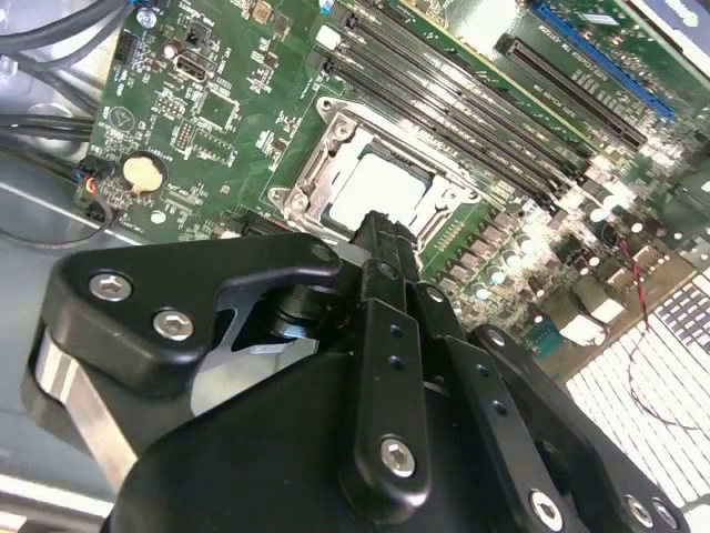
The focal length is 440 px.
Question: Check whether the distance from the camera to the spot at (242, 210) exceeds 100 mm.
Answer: yes

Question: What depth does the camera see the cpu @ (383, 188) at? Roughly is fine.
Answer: 234 mm, roughly.

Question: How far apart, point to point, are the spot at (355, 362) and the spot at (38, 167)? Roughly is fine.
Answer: That's roughly 253 mm.

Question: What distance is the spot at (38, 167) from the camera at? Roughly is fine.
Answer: 246 mm.

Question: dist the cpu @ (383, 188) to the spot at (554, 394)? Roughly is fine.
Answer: Somewhere around 152 mm.

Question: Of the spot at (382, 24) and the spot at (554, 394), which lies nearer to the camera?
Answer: The spot at (554, 394) is nearer.

